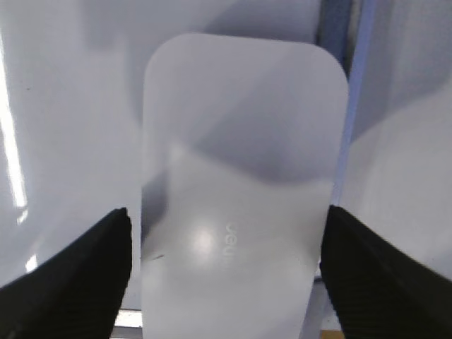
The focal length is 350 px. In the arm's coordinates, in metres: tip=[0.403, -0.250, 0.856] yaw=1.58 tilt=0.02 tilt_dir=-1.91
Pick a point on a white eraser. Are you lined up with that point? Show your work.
White eraser: pixel (240, 176)
Going straight down, the gripper lands at: (224, 229)
Error right in the image: about 0.005 m
Error up in the image: about 0.021 m
Image right, in the arm's axes = (cos(yaw), sin(yaw)) = (cos(1.58), sin(1.58)) = (-0.009, 1.000)
Image up, in the arm's axes = (-sin(yaw), cos(yaw)) = (-1.000, -0.009)
Move = error right * image right + error up * image up = 0.005 * (-0.009, 1.000) + 0.021 * (-1.000, -0.009) = (-0.021, 0.005) m
Target = tip + move = (0.403, -0.250) + (-0.021, 0.005) = (0.382, -0.245) m
Distance to move = sqrt((-0.021)^2 + 0.005^2) = 0.022 m
Lined up (within 0.02 m)? 0.022 >= 0.02, so no
